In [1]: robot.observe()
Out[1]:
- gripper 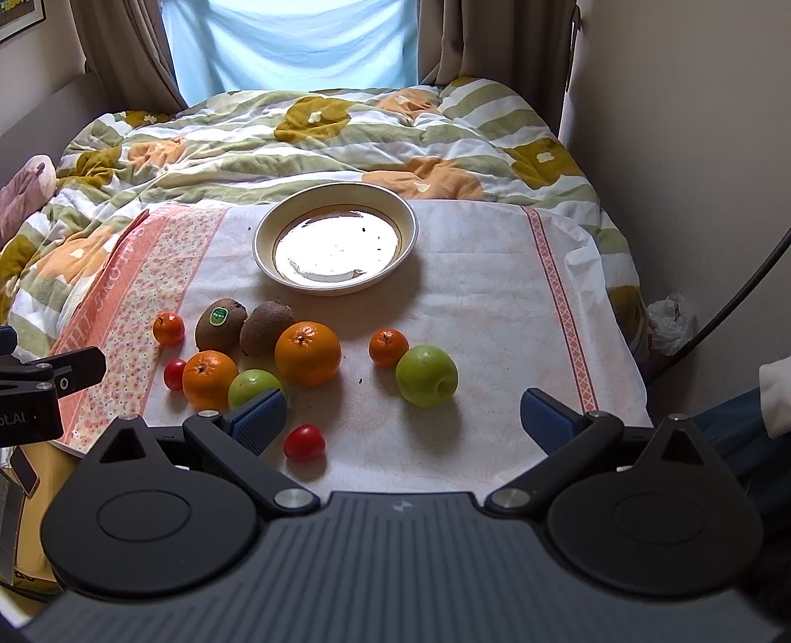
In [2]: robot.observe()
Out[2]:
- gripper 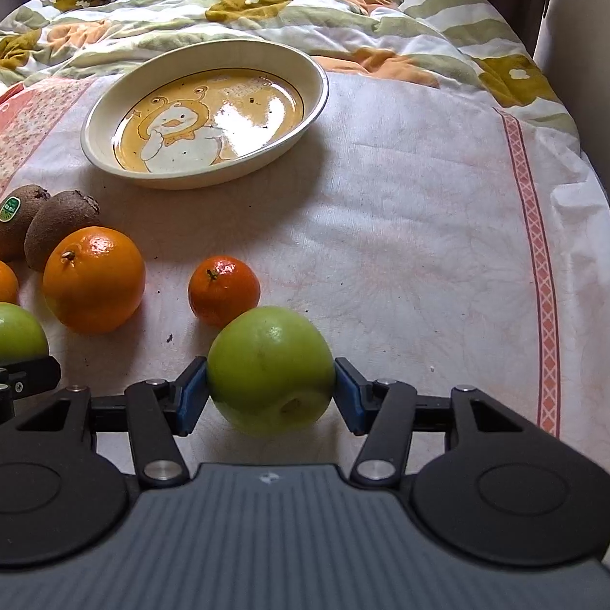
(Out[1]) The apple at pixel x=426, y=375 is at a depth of 30.0 cm.
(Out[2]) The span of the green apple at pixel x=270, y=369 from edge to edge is 4.5 cm.
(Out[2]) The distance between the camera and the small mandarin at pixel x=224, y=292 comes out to 17.5 cm.
